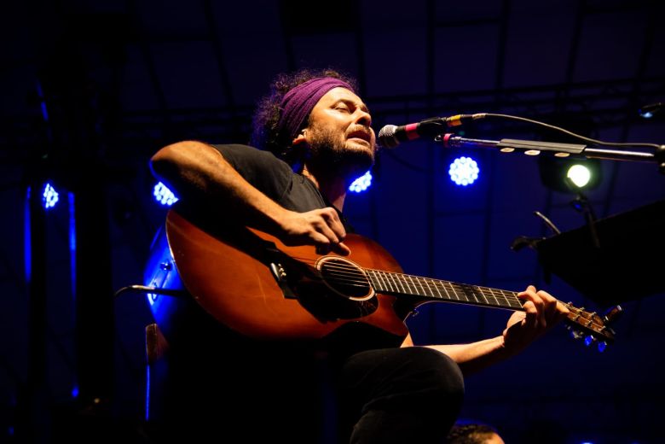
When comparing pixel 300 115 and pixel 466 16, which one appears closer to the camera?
pixel 300 115

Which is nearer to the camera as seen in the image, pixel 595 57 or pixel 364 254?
pixel 364 254

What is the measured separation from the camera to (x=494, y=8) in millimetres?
7367

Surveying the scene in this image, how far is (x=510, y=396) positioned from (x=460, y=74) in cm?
647

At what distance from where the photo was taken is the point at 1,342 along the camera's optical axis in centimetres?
1115

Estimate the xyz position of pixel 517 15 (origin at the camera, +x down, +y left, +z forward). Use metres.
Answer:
(-2.41, -2.16, 7.40)

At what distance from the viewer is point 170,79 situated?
26.1 ft

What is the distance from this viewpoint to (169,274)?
2.21 meters

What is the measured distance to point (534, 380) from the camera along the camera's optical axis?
11.5 metres

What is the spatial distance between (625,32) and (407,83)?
2.63 meters

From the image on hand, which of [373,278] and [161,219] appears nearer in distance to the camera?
[373,278]

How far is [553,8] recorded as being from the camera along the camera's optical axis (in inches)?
288

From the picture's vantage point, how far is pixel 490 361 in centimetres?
297

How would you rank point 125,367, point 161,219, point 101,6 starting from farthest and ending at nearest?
point 125,367
point 161,219
point 101,6

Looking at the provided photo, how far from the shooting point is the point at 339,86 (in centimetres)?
364

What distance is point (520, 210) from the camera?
9.43 meters

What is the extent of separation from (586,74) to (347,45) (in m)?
3.01

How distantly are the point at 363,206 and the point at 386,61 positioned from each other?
233 centimetres

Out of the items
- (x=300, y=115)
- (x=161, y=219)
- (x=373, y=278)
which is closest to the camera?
(x=373, y=278)

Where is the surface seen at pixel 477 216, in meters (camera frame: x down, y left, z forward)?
(-0.08, -2.17, 9.49)

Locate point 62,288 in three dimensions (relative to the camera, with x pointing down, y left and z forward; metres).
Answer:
(1.09, 4.45, 10.41)

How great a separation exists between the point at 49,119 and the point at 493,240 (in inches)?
264

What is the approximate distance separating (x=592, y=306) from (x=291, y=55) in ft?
22.8
